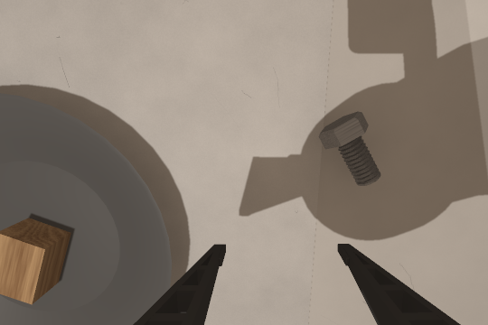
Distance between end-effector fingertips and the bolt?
71 mm.
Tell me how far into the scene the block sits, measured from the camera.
167 mm.
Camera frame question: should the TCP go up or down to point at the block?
Down.
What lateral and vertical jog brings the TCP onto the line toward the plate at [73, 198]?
139 mm left / 18 mm up.
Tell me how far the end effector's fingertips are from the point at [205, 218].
63 mm.
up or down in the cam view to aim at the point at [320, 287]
Down.
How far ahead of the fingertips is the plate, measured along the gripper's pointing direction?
34 mm.
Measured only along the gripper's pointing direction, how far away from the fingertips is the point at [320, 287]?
39 mm.
